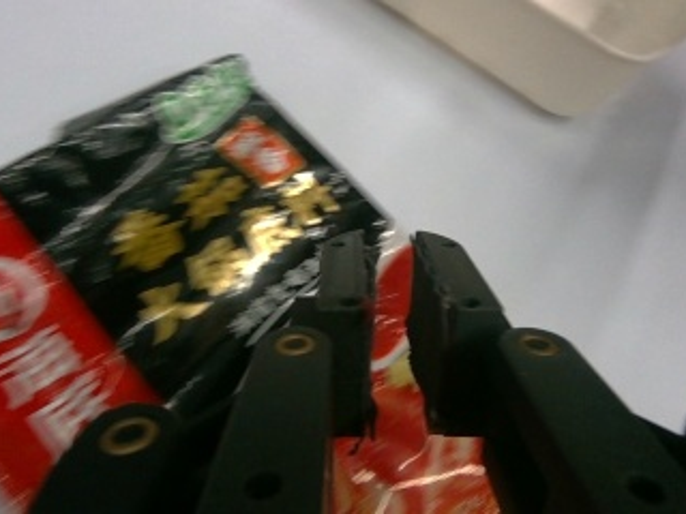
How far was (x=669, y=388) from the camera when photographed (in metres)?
0.200

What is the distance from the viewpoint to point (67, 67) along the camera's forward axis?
0.201 m

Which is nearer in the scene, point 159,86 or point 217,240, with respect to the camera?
point 217,240

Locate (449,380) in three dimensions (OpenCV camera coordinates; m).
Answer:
(0.018, 0.020, 0.077)

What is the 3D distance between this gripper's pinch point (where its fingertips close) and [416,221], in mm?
99

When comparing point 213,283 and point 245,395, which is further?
point 213,283

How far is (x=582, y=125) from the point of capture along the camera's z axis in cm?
25.6

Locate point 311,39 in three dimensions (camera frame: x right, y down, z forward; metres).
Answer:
(-0.016, -0.112, 0.238)

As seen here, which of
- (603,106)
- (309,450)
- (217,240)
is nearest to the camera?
(309,450)

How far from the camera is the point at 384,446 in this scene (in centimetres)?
14.3

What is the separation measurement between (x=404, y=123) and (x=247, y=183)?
0.315 feet

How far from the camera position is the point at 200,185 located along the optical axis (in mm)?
166

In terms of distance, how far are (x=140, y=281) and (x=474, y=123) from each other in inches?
7.00

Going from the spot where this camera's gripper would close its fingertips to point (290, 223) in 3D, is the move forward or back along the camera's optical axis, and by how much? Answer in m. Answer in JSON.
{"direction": "forward", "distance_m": 0.053}

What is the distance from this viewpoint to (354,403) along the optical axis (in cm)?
7.6

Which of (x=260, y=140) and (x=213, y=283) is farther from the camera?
(x=260, y=140)

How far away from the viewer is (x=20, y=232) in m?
0.144

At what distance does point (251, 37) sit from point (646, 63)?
182mm

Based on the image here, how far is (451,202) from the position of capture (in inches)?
8.46

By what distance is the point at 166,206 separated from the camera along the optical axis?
0.526 feet

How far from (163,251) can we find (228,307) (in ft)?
0.093

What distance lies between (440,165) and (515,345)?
0.541ft

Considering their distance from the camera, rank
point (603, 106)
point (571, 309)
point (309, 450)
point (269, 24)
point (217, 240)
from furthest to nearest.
1. point (603, 106)
2. point (269, 24)
3. point (571, 309)
4. point (217, 240)
5. point (309, 450)

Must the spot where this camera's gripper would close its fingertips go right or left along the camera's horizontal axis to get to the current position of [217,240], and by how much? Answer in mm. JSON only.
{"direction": "left", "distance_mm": 53}

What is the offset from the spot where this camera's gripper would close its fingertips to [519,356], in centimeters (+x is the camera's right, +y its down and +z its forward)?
(1.5, 0.7, -4.6)

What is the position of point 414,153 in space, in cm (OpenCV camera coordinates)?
(3.4, -5.0, 22.3)

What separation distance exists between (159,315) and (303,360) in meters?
0.093
